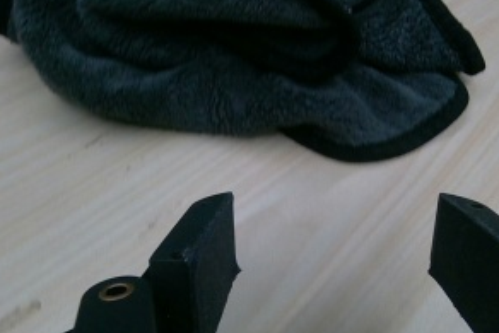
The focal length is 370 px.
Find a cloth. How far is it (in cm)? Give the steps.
Pixel: (323, 65)
Edge pixels: (41, 75), (457, 75)
Span in the image = 457 - 41 = 416 px
Real span ≈ 20.3 cm
Distance from the camera = focal length * real span / span in the image = 370 * 20.3 / 416 = 18.1 cm
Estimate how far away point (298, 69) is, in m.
0.166
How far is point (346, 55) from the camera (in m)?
0.166
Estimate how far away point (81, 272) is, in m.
0.142
